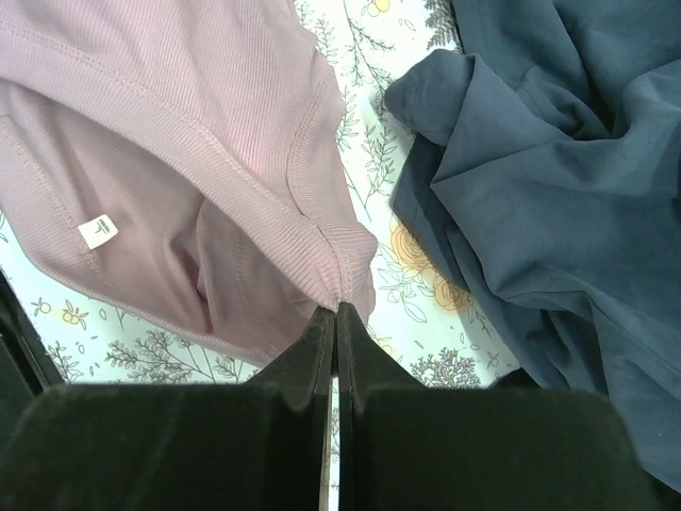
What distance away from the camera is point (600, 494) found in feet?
0.094

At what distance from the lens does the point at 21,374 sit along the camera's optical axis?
0.240m

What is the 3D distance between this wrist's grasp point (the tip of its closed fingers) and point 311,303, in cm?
1.4

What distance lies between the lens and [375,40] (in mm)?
264

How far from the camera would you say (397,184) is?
10.79 inches

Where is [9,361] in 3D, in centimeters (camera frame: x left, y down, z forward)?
(19.1, 5.8, 23.8)

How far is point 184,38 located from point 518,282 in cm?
21.2

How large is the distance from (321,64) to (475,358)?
215 millimetres

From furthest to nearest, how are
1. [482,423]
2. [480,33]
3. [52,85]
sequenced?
1. [480,33]
2. [52,85]
3. [482,423]

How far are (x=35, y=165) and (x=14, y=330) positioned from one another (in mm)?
105

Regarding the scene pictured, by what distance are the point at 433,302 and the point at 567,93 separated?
15.6 centimetres

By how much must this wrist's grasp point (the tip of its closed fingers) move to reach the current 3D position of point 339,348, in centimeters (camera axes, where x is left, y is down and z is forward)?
(-0.1, 0.2, -4.8)

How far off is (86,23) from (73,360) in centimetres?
17.9

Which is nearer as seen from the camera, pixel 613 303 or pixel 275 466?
pixel 275 466

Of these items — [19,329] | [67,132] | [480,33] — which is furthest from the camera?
[480,33]

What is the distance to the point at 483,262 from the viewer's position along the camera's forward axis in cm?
24.2

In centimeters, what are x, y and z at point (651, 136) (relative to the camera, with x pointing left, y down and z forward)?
(-12.5, -5.0, 16.6)

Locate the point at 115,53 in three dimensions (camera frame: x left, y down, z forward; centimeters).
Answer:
(9.9, -9.1, 18.1)

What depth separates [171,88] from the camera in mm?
184

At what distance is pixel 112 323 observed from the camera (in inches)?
9.64

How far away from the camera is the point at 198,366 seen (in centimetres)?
25.7

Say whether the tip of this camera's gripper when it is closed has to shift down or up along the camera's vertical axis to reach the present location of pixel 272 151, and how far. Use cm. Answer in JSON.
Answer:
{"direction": "up", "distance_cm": 6.8}

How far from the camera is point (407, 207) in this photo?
27.0cm

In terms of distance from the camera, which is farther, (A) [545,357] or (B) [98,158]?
(A) [545,357]

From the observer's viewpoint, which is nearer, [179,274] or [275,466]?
[275,466]

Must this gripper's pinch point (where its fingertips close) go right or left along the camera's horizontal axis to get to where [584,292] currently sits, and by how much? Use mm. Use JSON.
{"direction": "right", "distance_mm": 119}

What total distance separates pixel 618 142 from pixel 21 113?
26.7 cm
